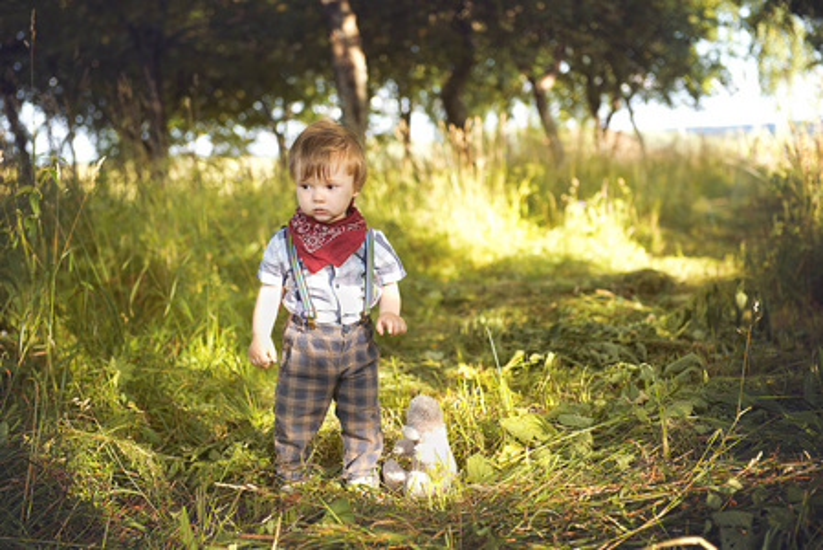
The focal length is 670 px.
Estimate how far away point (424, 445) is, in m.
2.105
